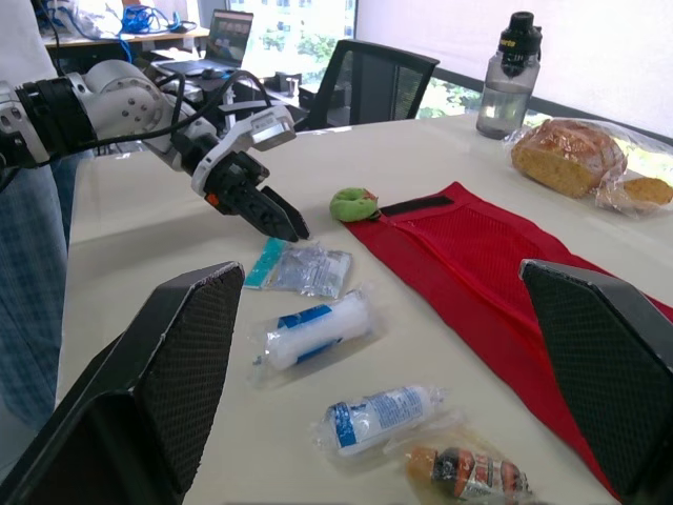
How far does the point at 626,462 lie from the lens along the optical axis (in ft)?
0.217

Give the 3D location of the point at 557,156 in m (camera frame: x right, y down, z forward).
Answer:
(0.293, -0.128, 0.544)

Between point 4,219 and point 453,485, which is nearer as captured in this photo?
point 453,485

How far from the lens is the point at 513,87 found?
684mm

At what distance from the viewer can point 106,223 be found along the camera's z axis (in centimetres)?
44.8

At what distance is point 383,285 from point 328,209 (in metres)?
0.145

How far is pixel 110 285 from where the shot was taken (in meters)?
0.366

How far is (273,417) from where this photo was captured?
268 millimetres

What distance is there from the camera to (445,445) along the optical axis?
251 mm

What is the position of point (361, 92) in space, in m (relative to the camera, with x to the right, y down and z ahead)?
(0.069, -0.484, 1.241)

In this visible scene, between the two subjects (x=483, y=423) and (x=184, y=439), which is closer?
(x=184, y=439)

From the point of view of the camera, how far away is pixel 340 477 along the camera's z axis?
23.6cm

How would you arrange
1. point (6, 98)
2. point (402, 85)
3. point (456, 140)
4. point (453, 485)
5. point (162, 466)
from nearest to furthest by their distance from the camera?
point (162, 466), point (453, 485), point (6, 98), point (456, 140), point (402, 85)

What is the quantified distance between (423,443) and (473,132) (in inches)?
25.06

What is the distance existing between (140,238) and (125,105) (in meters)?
0.132

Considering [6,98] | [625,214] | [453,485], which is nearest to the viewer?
[453,485]

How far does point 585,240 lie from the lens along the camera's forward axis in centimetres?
46.3

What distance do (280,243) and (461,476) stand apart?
0.271 m

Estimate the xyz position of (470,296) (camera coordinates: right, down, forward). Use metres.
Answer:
(0.117, 0.039, 0.363)

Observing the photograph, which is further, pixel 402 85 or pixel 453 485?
pixel 402 85

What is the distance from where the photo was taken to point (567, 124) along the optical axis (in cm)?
56.5

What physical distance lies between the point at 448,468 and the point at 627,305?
19.6 cm

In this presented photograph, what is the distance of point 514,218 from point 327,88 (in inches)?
37.04
